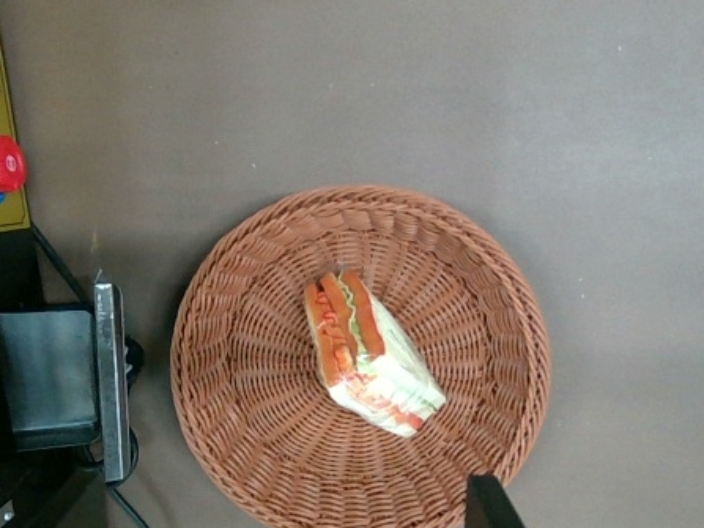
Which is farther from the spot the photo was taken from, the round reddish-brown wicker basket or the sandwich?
round reddish-brown wicker basket
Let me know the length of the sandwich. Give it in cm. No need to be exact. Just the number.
14
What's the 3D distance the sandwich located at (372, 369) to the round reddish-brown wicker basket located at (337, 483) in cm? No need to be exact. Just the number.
18
